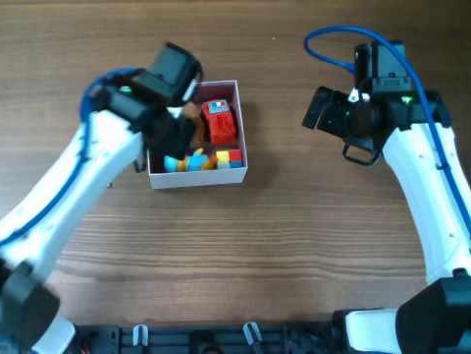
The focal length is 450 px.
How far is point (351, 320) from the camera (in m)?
0.67
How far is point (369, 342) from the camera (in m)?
0.62
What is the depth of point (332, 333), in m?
0.71
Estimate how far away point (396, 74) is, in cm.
57.3
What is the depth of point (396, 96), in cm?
52.4
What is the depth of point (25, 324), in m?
0.42
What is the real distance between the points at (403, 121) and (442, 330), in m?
0.22
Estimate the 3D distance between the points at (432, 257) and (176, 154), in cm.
36.3
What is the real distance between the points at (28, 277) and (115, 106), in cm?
19.8
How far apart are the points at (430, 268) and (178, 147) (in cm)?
36.7
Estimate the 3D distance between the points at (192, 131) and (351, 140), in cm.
24.9
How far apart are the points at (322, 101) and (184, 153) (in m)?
0.24
